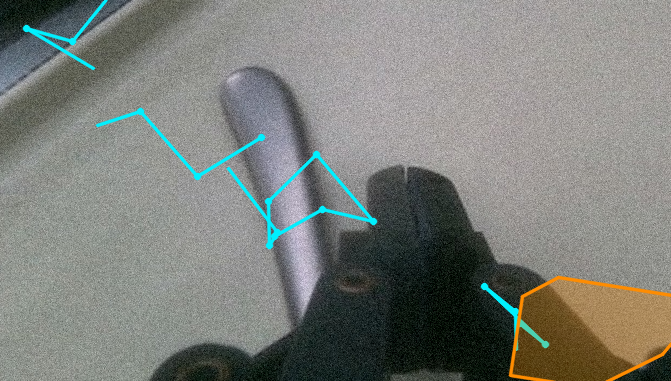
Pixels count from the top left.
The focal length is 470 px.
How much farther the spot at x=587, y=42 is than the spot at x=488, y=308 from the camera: 7.4 centimeters.
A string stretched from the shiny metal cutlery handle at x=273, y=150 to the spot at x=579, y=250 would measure 8.2 centimeters.
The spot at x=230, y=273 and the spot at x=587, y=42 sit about 12.4 centimeters from each other.
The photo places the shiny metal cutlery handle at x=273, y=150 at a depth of 12.4 centimeters.
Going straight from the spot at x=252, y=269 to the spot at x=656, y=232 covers 10.4 centimeters.
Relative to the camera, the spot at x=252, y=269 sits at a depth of 11.5 centimeters.
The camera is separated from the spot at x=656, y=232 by 11.8 centimeters.
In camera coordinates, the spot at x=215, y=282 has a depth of 11.4 centimeters.
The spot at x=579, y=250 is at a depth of 11.7 centimeters.
